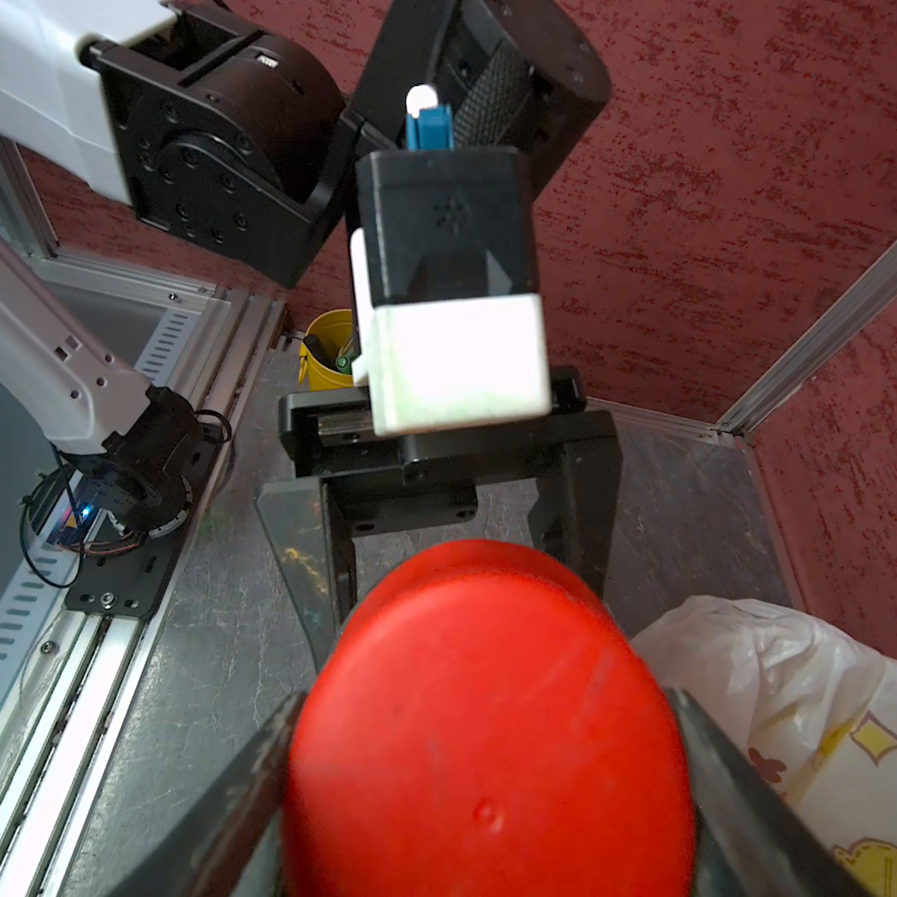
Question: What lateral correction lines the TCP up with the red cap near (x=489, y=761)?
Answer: 1 mm right

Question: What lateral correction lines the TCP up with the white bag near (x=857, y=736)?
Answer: 198 mm right

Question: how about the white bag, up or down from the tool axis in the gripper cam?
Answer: Down

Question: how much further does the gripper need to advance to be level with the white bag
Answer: About 110 mm

